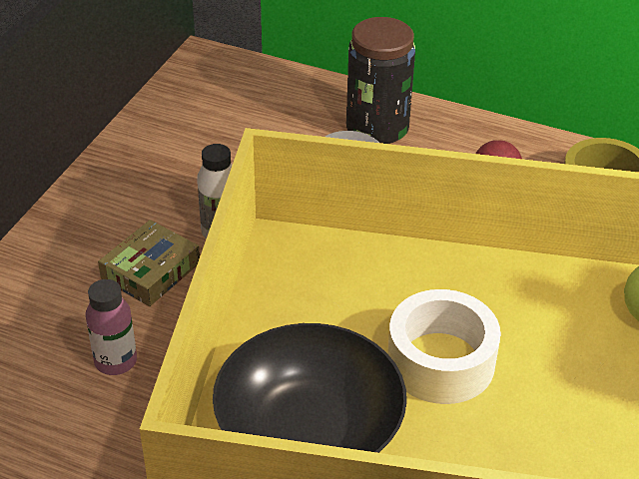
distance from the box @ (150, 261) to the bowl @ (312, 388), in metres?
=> 0.227
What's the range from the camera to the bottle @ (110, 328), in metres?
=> 1.078
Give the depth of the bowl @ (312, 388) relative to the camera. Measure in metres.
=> 1.104
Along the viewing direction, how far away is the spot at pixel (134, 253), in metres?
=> 1.207
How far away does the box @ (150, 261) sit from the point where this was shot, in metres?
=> 1.199
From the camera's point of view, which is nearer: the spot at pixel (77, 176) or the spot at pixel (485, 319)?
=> spot at pixel (485, 319)
